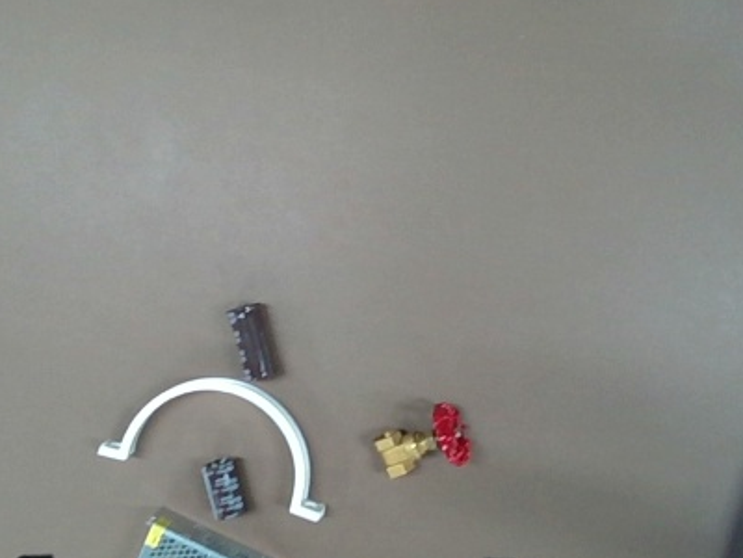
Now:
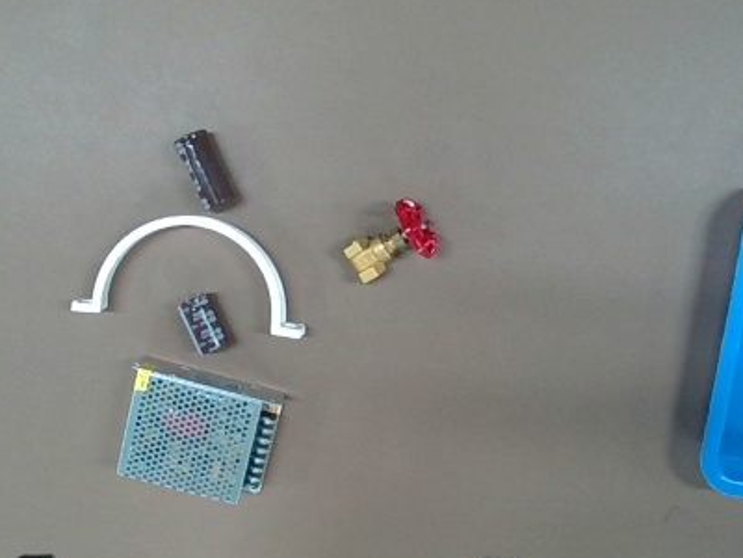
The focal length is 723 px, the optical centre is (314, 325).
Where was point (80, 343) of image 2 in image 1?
[100, 484]
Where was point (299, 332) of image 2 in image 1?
[319, 512]
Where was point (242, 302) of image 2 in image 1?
[267, 472]
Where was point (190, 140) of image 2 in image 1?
[244, 312]
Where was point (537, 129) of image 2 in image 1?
[586, 353]
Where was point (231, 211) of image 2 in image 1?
[271, 382]
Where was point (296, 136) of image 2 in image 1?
[346, 322]
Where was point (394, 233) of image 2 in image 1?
[428, 434]
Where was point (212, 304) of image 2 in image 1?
[237, 470]
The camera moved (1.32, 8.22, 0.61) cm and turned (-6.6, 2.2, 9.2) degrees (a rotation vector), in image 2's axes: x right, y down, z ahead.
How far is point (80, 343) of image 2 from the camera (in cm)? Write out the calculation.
Match in image 1: (100, 484)
Lens distortion: small
With the camera's turn undone = (100, 484) rotated by (6.6, -2.2, -9.2) degrees = (96, 434)
Shift in y = 434 − 343 = 91 px
Pixels from centre = 434 − 325 = 109 px
Depth = (focal length × move down − pixels from centre × move ahead) / shift = (723 × 8.22 − 109 × 0.61) / 91 = (5943.06 − 66.49) / 91 = 5876.57 / 91 = 64.6 cm
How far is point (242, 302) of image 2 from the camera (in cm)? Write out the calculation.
Match in image 1: (267, 472)
Lens distortion: small
With the camera's turn undone = (267, 472) rotated by (6.6, -2.2, -9.2) degrees = (257, 395)
Shift in y = 395 − 302 = 93 px
Pixels from centre = 395 − 325 = 70 px
Depth = (focal length × move down − pixels from centre × move ahead) / shift = (723 × 8.22 − 70 × 0.61) / 93 = (5943.06 − 42.7) / 93 = 5900.36 / 93 = 63.4 cm
